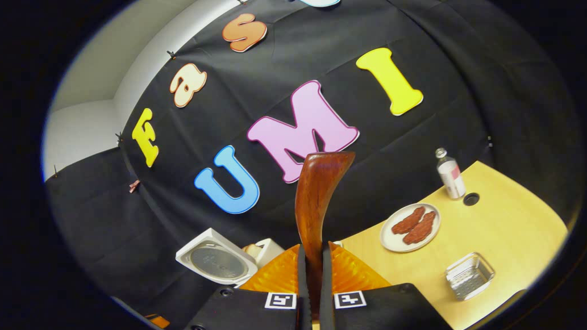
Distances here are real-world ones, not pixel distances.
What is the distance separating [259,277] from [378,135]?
663 mm

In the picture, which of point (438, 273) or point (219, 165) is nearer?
point (438, 273)

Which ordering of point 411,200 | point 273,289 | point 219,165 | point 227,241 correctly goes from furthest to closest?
point 219,165 → point 411,200 → point 227,241 → point 273,289

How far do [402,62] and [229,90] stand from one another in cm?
73.5

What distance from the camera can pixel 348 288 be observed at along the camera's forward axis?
2.78 inches

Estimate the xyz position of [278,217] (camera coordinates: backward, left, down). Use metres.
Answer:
(-0.822, 0.076, 0.277)

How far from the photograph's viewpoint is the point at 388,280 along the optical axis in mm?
340

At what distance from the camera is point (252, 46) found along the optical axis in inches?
24.86

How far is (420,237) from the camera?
37.6cm

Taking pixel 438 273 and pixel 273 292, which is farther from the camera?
pixel 438 273

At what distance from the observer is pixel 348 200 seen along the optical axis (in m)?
0.720

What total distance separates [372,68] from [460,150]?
553 mm

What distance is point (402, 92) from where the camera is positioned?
55.3 cm

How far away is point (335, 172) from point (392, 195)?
0.698m

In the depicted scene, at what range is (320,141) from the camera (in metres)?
0.679

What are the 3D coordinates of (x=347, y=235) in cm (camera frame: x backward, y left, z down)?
(-77.6, -24.7, 38.0)

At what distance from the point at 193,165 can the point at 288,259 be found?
35.12 inches

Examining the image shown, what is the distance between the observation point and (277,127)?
700 millimetres

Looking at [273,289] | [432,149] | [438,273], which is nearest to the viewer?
[273,289]

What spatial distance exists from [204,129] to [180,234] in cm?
76.3

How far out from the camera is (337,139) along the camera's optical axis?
26.06 inches

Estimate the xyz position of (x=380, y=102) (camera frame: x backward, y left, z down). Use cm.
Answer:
(-58.6, -31.8, -26.6)

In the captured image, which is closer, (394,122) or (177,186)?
(394,122)
